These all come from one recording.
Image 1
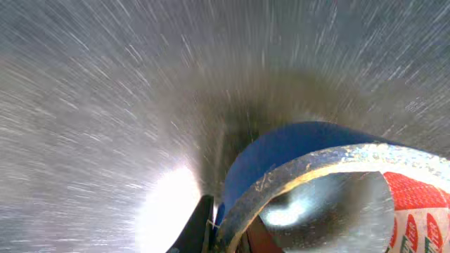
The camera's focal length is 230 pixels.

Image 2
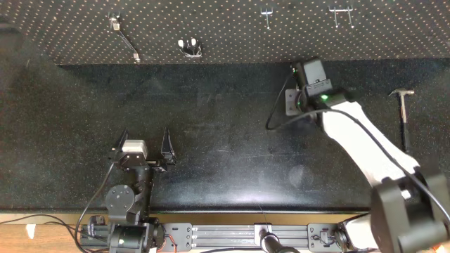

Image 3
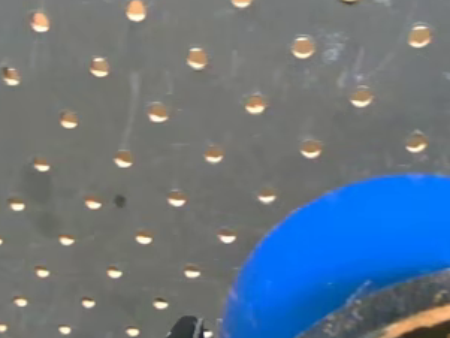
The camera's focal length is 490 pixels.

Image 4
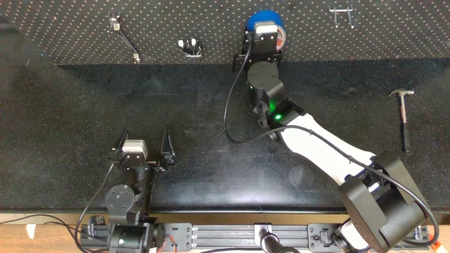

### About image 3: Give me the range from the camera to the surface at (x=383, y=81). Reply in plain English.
Depth: 0.125 m.

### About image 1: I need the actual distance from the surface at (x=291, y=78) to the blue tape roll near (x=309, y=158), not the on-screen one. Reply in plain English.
That's roughly 0.093 m.

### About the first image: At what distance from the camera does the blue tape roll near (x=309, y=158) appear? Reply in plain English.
Close to 0.057 m.

